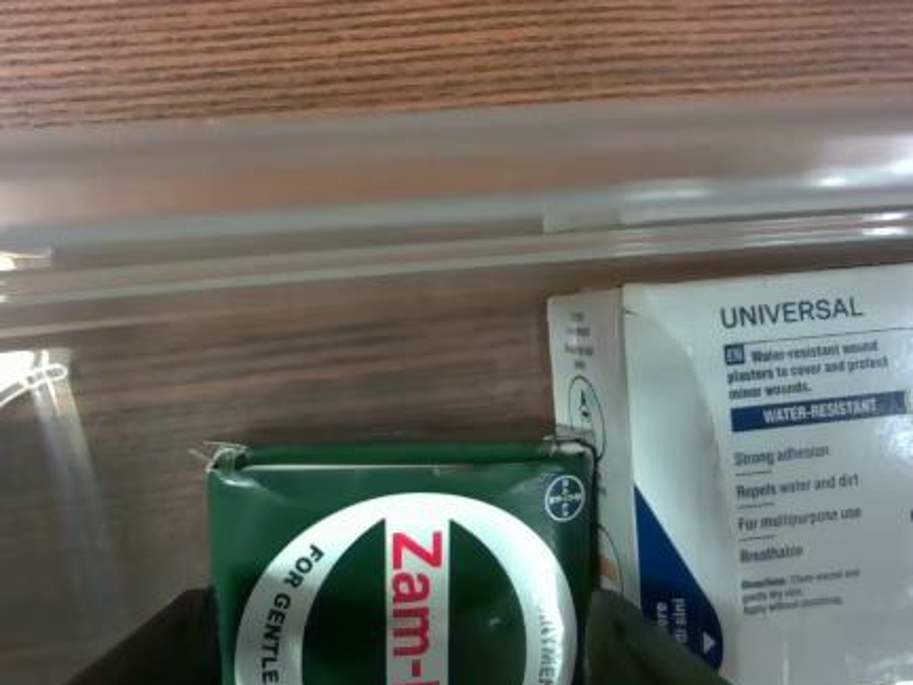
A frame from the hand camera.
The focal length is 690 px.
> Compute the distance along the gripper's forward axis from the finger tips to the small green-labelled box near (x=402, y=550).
7 mm
